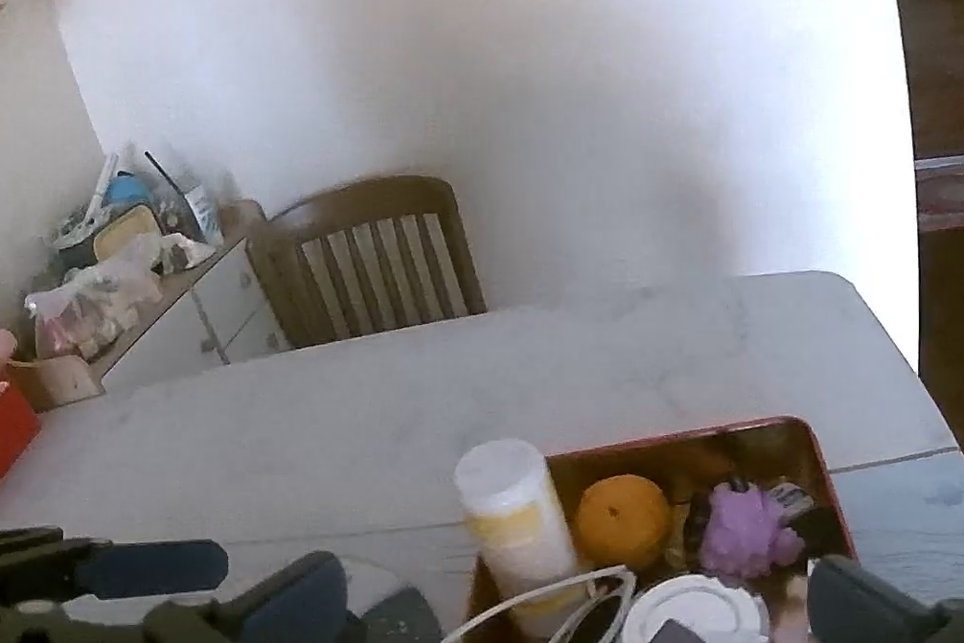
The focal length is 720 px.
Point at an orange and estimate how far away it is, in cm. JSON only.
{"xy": [624, 512], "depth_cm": 36.2}
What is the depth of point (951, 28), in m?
2.295
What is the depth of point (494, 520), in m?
0.317
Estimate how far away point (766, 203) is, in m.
1.271
